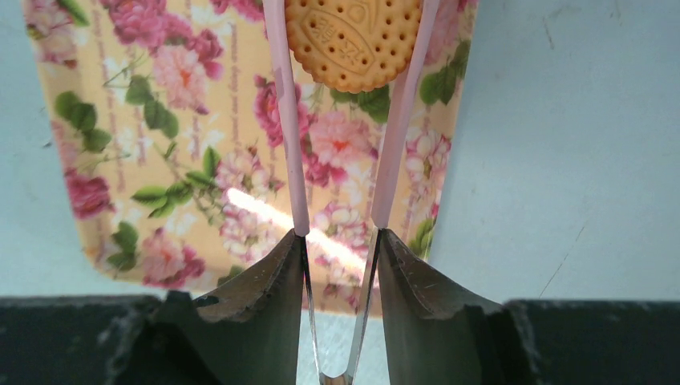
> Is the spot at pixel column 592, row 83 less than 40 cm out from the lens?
Yes.
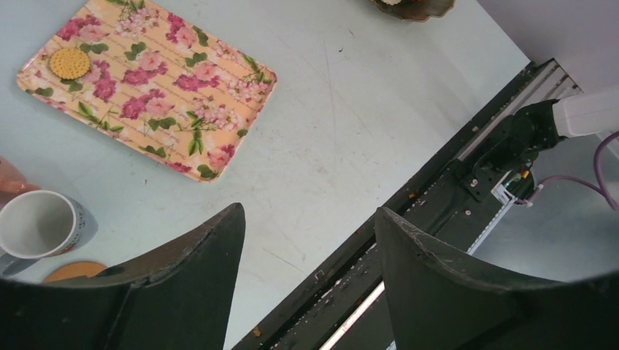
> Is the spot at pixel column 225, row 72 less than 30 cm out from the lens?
No.
